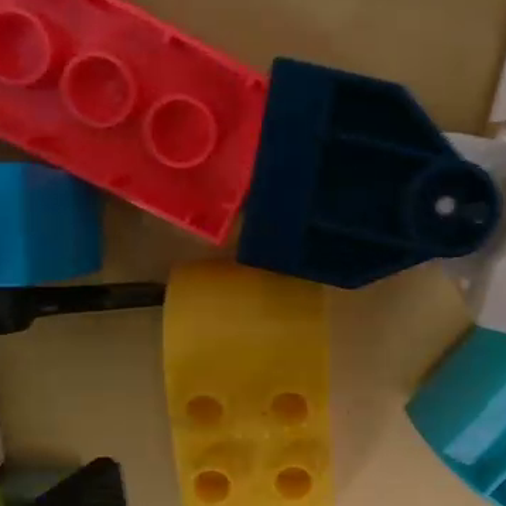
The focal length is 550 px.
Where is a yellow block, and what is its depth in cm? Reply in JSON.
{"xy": [252, 406], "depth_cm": 10.7}
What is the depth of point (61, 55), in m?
0.10
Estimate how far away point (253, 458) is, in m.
0.11
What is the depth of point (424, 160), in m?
0.08
